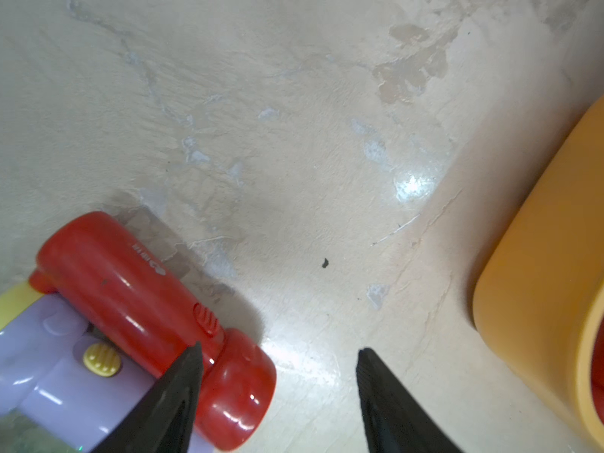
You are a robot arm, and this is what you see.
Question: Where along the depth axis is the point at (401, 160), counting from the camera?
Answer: 7.0 in

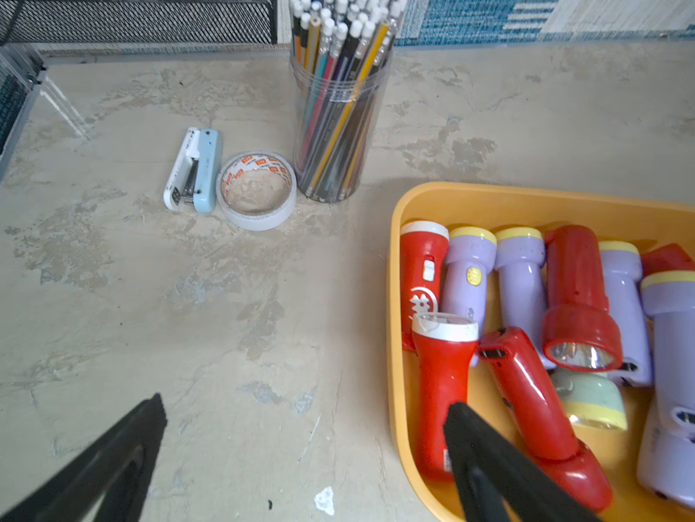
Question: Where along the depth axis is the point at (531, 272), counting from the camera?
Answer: 11.9 in

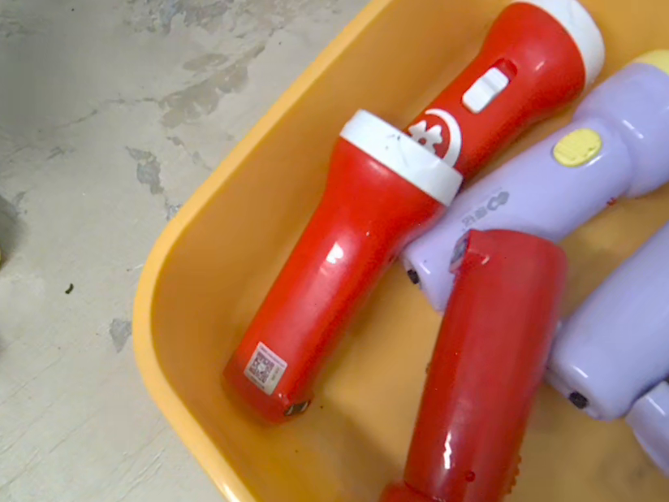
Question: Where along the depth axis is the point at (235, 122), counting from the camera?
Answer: 12.9 in

